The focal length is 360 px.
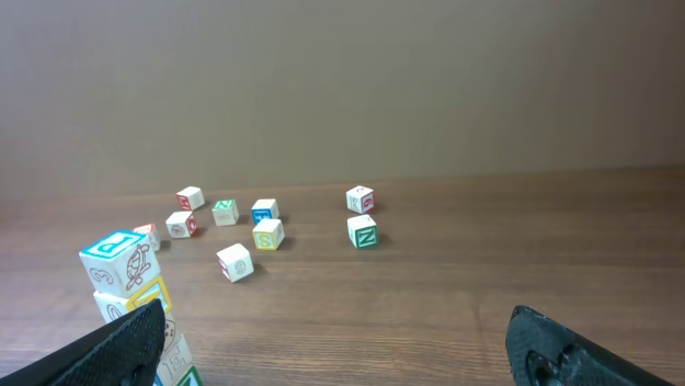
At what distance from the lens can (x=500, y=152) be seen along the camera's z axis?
23.62 inches

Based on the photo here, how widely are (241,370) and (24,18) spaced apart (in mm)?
681

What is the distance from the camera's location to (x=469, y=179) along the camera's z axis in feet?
1.992

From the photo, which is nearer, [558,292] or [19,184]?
[558,292]

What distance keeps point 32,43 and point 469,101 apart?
742mm

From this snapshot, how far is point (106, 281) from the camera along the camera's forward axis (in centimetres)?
21.3

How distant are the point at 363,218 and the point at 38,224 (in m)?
0.591

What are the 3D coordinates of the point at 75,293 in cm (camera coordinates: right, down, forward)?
(-32.7, 12.3, 42.4)

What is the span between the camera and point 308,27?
1.781 ft

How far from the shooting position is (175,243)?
507mm

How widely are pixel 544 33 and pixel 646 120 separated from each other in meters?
0.218

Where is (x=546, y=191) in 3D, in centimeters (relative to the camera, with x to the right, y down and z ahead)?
(30.7, -0.3, 53.9)

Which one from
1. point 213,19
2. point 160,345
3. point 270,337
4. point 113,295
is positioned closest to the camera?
point 160,345

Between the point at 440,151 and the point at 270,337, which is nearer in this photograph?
the point at 270,337

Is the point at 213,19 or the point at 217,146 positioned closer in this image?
the point at 213,19

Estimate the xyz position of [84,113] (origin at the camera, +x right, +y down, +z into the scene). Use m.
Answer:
(-0.476, -0.147, 0.642)

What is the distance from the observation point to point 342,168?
0.641 metres

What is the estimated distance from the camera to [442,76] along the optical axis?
0.556m

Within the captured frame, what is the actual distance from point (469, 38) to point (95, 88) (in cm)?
63.5

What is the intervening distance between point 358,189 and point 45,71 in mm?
594

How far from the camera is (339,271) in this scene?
0.414 meters

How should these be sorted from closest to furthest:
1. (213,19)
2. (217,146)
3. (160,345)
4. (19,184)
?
1. (160,345)
2. (213,19)
3. (217,146)
4. (19,184)

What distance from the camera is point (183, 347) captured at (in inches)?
10.47
